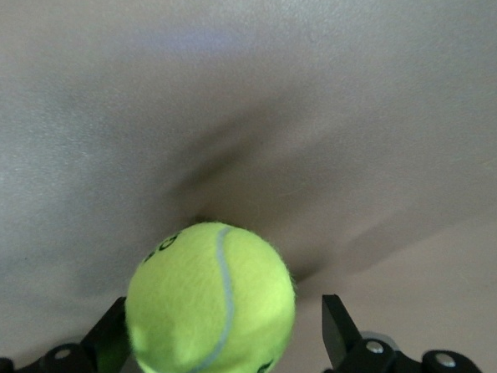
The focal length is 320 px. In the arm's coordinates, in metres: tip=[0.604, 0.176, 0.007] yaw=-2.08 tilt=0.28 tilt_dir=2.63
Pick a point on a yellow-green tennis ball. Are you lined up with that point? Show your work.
Yellow-green tennis ball: pixel (211, 304)
Spot straight below the gripper: (230, 287)
Gap right in the picture: about -0.003 m
Gap up in the picture: about 0.040 m (as if seen from straight overhead; perspective puts the point's pixel below the landing spot)
Picture right, in the arm's axes = (cos(yaw), sin(yaw)) = (cos(-2.08), sin(-2.08)) = (-0.487, -0.873)
Picture up, in the arm's axes = (-sin(yaw), cos(yaw)) = (0.873, -0.487)
Move = gap right * picture right + gap up * picture up = -0.003 * (-0.487, -0.873) + 0.040 * (0.873, -0.487) = (0.036, -0.017) m
New position = tip + move = (0.604, 0.176) + (0.036, -0.017) = (0.640, 0.159) m
Length of the move = sqrt(0.036^2 + (-0.017)^2) = 0.040 m
Lined up (within 0.02 m)? 0.040 >= 0.02, so no
